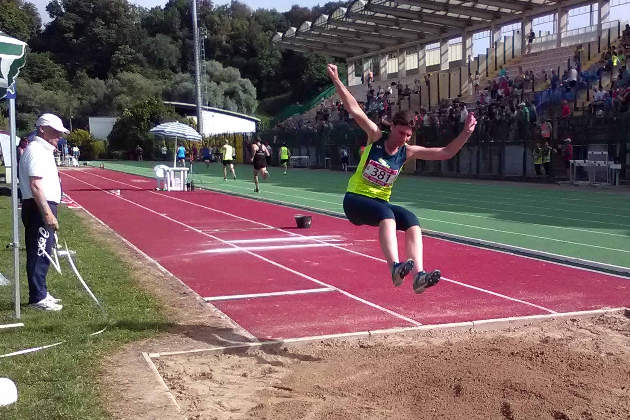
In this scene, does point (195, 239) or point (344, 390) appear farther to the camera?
point (195, 239)

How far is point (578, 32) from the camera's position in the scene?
3547cm

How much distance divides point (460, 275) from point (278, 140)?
40.3 m

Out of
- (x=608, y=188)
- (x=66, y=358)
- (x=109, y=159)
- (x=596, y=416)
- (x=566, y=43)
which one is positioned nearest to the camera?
(x=596, y=416)

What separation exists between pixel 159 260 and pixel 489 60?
3296cm

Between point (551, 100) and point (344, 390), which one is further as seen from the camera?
point (551, 100)

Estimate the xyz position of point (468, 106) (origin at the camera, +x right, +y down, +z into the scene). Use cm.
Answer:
(776, -523, 3472)

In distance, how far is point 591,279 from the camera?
8656mm

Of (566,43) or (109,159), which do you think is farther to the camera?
(109,159)

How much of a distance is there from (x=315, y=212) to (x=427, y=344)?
1134cm

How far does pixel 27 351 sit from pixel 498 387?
143 inches

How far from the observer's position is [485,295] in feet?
25.6

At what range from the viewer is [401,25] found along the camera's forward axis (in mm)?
42688

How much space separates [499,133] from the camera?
28.5 m

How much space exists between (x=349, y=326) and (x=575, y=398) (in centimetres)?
238

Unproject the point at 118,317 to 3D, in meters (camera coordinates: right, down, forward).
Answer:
(-1.90, 1.04, 6.66)

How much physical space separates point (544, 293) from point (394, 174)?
3.11 m

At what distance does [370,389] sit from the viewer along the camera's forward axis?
484 centimetres

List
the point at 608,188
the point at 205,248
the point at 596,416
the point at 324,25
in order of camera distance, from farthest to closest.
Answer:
the point at 324,25, the point at 608,188, the point at 205,248, the point at 596,416

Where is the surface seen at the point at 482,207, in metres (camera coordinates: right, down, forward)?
(4.39, -0.06, 18.02)

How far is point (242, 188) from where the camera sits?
26062 mm

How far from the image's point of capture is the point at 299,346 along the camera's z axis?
19.3 feet

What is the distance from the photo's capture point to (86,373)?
16.4 feet
